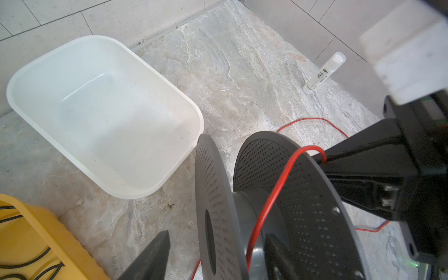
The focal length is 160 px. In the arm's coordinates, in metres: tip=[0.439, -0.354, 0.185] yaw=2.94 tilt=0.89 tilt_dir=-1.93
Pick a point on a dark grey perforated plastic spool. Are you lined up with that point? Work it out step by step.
Dark grey perforated plastic spool: pixel (325, 249)
Going straight down, the gripper lands at: (194, 229)
Offset right in the image ≈ 0.068 m
Offset up in the image ≈ -0.007 m
Image right, in the arm's axes = (cos(yaw), sin(yaw)) = (cos(2.94), sin(2.94)) = (-0.980, 0.200)
Image up, in the arm's axes = (-sin(yaw), cos(yaw)) = (-0.200, -0.980)
Move = offset right × image right + offset up × image up = 0.068 × (-0.980, 0.200) + (-0.007) × (-0.200, -0.980) = (-0.065, 0.020) m
Target = tip + move = (0.439, -0.354) + (-0.065, 0.020) = (0.374, -0.334) m
Length of the move = √((-0.065)² + 0.020²) = 0.068 m
Lined up (within 0.02 m)? 0.068 ≥ 0.02, so no
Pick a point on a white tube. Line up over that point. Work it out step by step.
White tube: pixel (336, 59)
Going straight down, the gripper lands at: (194, 229)
Offset right in the image ≈ 0.268 m
Offset up in the image ≈ 0.288 m
Image right, in the arm's axes = (cos(yaw), sin(yaw)) = (cos(2.94), sin(2.94)) = (-0.980, 0.200)
Image up, in the arm's axes = (-sin(yaw), cos(yaw)) = (-0.200, -0.980)
Move = offset right × image right + offset up × image up = 0.268 × (-0.980, 0.200) + 0.288 × (-0.200, -0.980) = (-0.320, -0.229) m
Target = tip + move = (0.439, -0.354) + (-0.320, -0.229) = (0.119, -0.583) m
Length of the move = √((-0.320)² + (-0.229)²) = 0.393 m
Lined up already (within 0.02 m)? 0.393 ≥ 0.02, so no
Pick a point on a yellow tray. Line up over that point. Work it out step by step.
Yellow tray: pixel (50, 232)
Going straight down, the gripper lands at: (194, 229)
Offset right in the image ≈ -0.156 m
Offset up in the image ≈ 0.001 m
Image right, in the arm's axes = (cos(yaw), sin(yaw)) = (cos(2.94), sin(2.94)) = (-0.980, 0.200)
Image up, in the arm's axes = (-sin(yaw), cos(yaw)) = (-0.200, -0.980)
Move = offset right × image right + offset up × image up = -0.156 × (-0.980, 0.200) + 0.001 × (-0.200, -0.980) = (0.153, -0.032) m
Target = tip + move = (0.439, -0.354) + (0.153, -0.032) = (0.592, -0.386) m
Length of the move = √(0.153² + (-0.032)²) = 0.156 m
Lined up already (within 0.02 m)? 0.156 ≥ 0.02, so no
